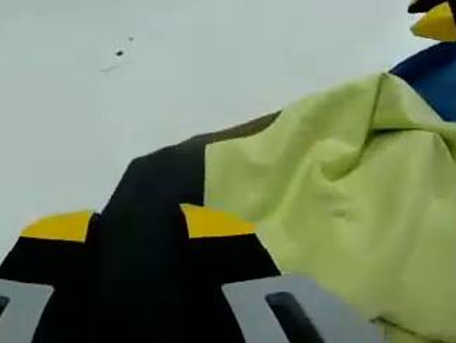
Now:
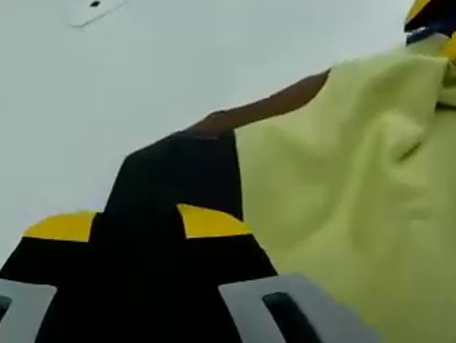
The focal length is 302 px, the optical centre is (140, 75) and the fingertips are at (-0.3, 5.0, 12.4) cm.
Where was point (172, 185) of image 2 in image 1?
[163, 189]
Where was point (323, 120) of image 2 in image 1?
[270, 140]
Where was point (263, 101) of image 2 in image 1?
[240, 126]
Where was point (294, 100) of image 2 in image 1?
[261, 124]
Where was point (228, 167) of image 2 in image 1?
[199, 175]
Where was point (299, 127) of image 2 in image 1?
[251, 146]
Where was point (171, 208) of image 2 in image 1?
[169, 208]
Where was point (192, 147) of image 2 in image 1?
[177, 157]
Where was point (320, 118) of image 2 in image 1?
[268, 139]
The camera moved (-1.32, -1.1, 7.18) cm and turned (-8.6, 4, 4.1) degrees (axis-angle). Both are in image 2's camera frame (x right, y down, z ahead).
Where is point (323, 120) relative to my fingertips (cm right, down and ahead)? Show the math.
In image 1: (270, 140)
Lens distortion: too large to triangulate
Depth ≈ 13.0 cm
Right of the camera ≈ 9.2 cm
Down from the camera ≈ 2.2 cm
Offset = (right, down, depth) − fingertips = (9.2, 2.2, 13.0) − (-0.3, 5.0, 12.4) = (9.5, -2.8, 0.6) cm
Would closing now pinch that exact spot? no
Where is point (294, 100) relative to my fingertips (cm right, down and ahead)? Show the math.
In image 1: (261, 124)
Lens distortion: too large to triangulate
Depth ≈ 14.6 cm
Right of the camera ≈ 8.3 cm
Down from the camera ≈ 1.3 cm
Offset = (right, down, depth) − fingertips = (8.3, 1.3, 14.6) − (-0.3, 5.0, 12.4) = (8.6, -3.7, 2.2) cm
Would closing now pinch that exact spot? no
